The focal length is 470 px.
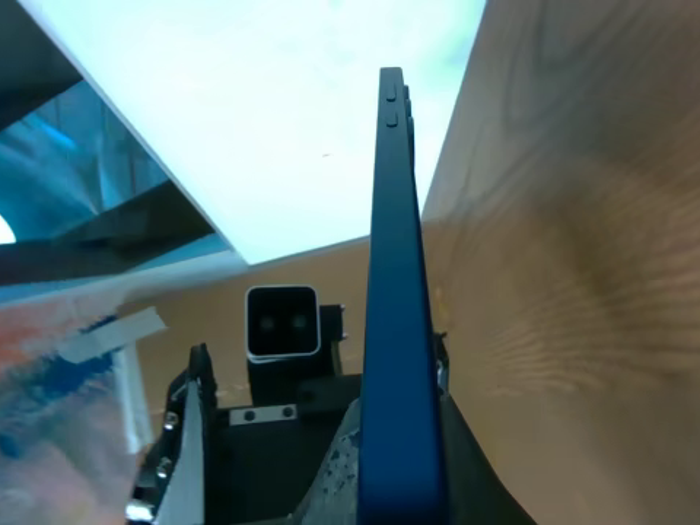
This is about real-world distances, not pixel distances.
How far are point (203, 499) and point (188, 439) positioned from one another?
34 millimetres

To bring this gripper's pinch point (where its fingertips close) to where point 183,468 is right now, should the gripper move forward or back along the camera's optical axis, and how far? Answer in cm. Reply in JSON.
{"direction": "forward", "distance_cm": 9.4}

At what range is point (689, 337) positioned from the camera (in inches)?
10.50

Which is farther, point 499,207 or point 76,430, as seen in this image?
point 76,430

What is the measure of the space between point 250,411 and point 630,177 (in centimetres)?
26.7

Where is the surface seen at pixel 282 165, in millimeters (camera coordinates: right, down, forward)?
(-87, -127, 628)

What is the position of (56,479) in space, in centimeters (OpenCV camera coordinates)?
(-49.0, 36.3, 83.1)

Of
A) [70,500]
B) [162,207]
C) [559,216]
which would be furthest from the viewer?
[70,500]

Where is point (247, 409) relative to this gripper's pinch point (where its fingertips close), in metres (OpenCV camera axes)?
(-0.061, 0.043, 0.159)

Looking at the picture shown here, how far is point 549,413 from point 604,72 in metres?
0.37

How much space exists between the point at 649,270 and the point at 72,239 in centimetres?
82.1

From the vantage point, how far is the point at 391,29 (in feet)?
1.41

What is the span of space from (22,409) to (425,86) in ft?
2.81

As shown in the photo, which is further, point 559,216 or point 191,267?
point 191,267

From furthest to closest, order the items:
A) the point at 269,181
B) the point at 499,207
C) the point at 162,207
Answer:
the point at 162,207 > the point at 269,181 > the point at 499,207

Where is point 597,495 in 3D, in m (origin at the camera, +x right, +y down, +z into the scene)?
(0.240, 0.226, 0.438)

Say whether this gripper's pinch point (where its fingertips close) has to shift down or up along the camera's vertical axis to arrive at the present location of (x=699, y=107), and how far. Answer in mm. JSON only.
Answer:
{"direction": "up", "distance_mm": 113}

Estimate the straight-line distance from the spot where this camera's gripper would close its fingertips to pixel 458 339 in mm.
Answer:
785

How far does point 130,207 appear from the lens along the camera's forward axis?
74.3 cm

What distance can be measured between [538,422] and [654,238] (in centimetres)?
33.9

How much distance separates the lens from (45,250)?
0.81 m

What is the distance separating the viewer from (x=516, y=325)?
54.3 cm

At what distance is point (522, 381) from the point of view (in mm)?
570

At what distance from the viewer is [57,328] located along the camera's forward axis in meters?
0.90

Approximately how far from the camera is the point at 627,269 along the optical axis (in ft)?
1.02

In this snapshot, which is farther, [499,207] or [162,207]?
[162,207]

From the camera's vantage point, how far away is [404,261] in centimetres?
9.3
